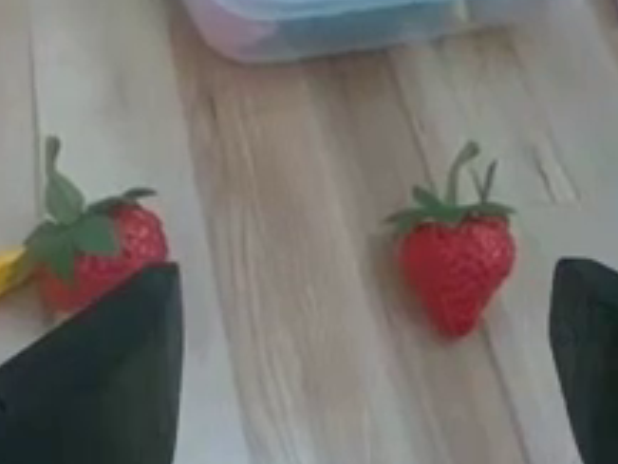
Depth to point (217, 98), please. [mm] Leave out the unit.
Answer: 291
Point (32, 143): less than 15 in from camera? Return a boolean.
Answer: true
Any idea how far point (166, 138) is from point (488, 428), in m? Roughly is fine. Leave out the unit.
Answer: 0.12
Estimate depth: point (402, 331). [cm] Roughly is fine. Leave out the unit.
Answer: 27
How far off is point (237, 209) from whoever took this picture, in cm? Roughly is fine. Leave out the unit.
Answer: 27
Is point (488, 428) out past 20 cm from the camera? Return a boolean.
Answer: true
